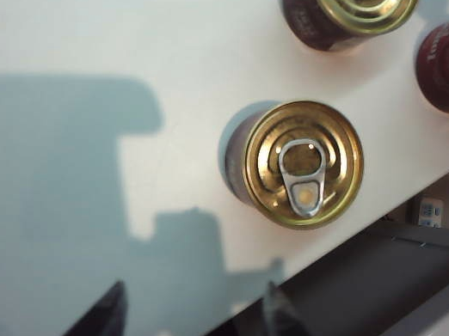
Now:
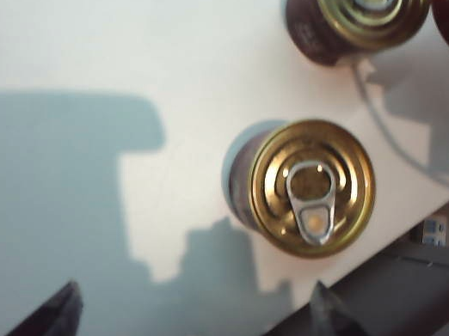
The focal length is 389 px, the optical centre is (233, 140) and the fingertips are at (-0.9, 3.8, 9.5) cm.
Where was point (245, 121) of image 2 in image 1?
[242, 102]
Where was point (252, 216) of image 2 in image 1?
[246, 189]
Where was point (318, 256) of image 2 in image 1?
[308, 227]
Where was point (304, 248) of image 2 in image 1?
[294, 220]
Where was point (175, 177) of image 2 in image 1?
[173, 154]
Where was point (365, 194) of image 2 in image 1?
[353, 171]
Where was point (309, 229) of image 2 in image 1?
[299, 202]
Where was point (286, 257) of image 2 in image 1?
[277, 228]
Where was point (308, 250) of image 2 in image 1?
[298, 222]
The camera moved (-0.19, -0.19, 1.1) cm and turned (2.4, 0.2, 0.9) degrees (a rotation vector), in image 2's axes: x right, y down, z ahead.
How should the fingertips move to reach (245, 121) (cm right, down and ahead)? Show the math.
In image 1: (242, 102)
Lens distortion: small
Corrected for the turn = (242, 102) rotated by (-2.4, -0.2, -0.9) degrees = (240, 118)
Parallax in x = 240 - 245 = -5 px, too small to triangulate
Estimated depth ≈ 18.4 cm
Right of the camera = (x - centre x) · depth / focal length = (245 - 233) · 18.4 / 389 = 0.6 cm
Down from the camera = (y - centre y) · depth / focal length = (121 - 140) · 18.4 / 389 = -0.9 cm
From the fingertips = (right, down, depth) - fingertips = (0.6, -0.9, 18.4) - (-0.9, 3.8, 9.5) = (1.5, -4.7, 8.9) cm
Between the fingers? no
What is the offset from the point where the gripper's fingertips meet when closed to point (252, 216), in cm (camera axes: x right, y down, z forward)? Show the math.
In image 1: (246, 189)
Lens distortion: small, but the point shifts too little to triangulate reliably
Estimated depth ≈ 14.9 cm
Right of the camera = (x - centre x) · depth / focal length = (252 - 233) · 14.9 / 389 = 0.7 cm
Down from the camera = (y - centre y) · depth / focal length = (216 - 140) · 14.9 / 389 = 2.9 cm
From the fingertips = (right, down, depth) - fingertips = (0.7, 2.9, 14.9) - (-0.9, 3.8, 9.5) = (1.6, -0.9, 5.4) cm
Between the fingers? no
